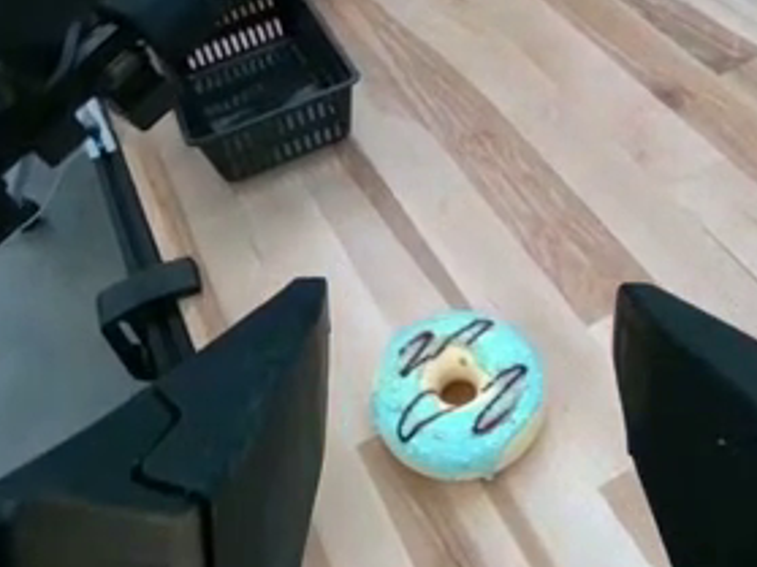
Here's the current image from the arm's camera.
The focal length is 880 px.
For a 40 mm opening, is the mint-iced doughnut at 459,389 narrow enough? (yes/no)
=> no
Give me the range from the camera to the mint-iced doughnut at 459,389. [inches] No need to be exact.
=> 16 in
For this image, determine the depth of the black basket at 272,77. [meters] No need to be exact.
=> 0.64 m
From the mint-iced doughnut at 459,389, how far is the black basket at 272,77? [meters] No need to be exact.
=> 0.31 m
